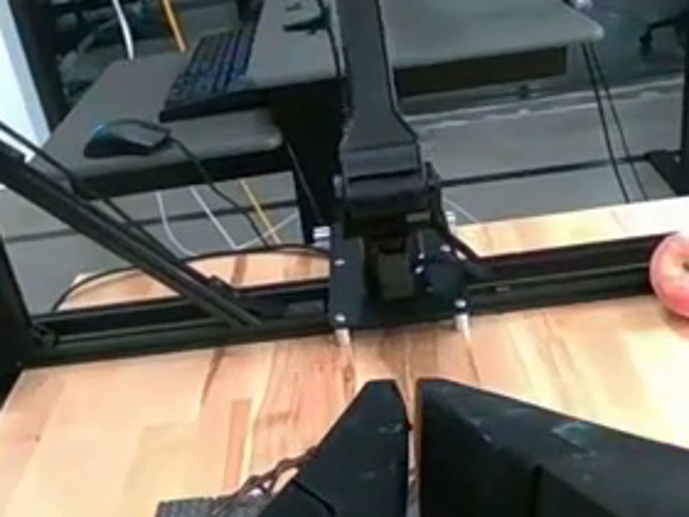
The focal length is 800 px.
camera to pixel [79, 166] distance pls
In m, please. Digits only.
1.069

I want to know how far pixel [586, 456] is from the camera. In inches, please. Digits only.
2.6

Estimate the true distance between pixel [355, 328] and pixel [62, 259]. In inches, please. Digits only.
94.9

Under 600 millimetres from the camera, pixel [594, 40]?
No.

